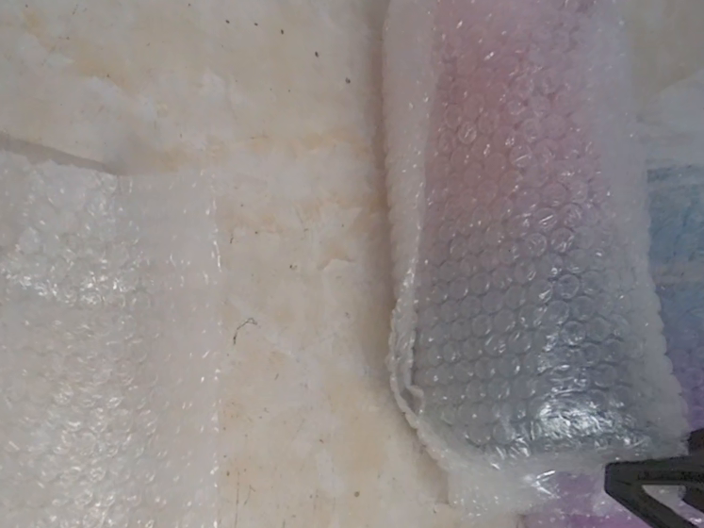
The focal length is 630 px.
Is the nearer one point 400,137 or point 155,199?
point 155,199

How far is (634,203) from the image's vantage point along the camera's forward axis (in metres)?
0.337

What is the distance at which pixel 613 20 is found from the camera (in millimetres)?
346

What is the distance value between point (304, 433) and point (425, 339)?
7.1 cm

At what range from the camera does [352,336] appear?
13.70 inches

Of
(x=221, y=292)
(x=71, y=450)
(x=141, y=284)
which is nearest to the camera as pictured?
(x=71, y=450)

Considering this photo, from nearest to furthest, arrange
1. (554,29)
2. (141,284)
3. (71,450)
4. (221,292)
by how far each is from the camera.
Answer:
(71,450) < (141,284) < (221,292) < (554,29)

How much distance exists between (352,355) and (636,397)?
0.397 feet

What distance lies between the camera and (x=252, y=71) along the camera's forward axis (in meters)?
0.327

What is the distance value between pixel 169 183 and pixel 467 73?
0.141 meters

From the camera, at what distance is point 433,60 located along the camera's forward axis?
0.335 metres

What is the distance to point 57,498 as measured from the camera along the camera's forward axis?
21.7 cm

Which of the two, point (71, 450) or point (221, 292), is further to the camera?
point (221, 292)

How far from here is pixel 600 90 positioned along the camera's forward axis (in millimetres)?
334

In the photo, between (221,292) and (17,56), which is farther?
(221,292)

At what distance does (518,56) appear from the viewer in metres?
0.322

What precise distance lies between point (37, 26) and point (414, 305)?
21.0 cm

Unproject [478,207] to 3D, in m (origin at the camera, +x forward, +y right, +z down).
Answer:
(0.309, 0.050, -0.021)

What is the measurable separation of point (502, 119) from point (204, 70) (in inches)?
5.18

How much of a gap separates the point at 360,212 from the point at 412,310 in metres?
0.062

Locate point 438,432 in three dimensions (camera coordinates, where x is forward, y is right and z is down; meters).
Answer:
(0.323, 0.039, 0.076)

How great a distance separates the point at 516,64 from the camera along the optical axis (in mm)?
320

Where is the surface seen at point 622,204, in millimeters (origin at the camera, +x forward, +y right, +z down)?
(331, 110, -21)
